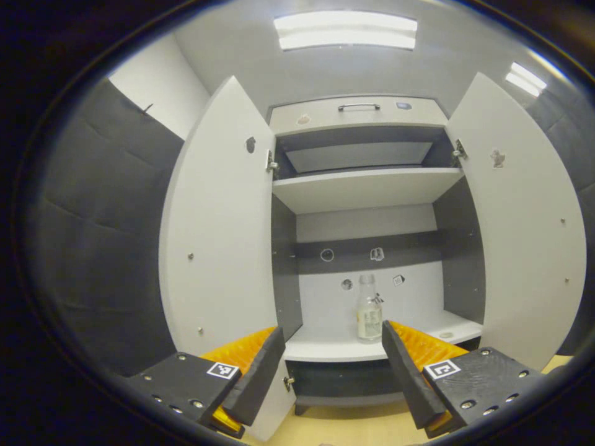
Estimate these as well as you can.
(1) What is the distance between the camera and the spot at pixel [197, 217], in inches? Reply in plain English.
Solution: Measured from the camera, the spot at pixel [197, 217] is 9.5 inches away.
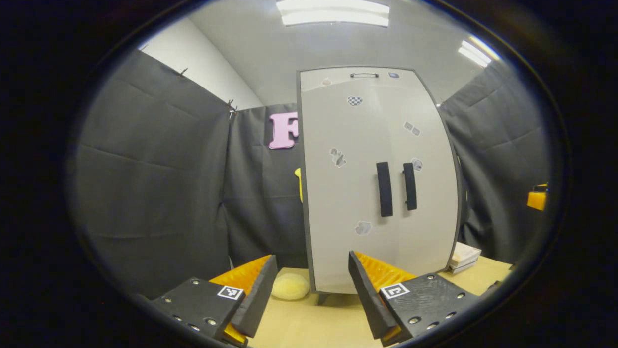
(2) What is the distance between the camera and the spot at pixel [198, 251], in inches? Reply in plain English.
Solution: Measured from the camera, the spot at pixel [198, 251] is 25.0 inches away.
